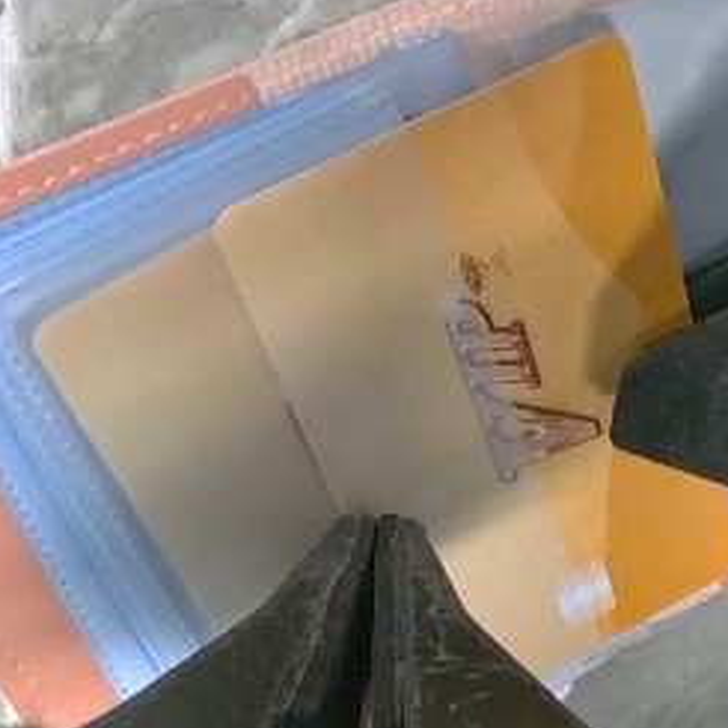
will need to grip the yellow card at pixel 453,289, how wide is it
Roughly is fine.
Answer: 5 cm.
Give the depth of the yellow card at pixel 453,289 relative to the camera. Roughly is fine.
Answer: 14 cm.
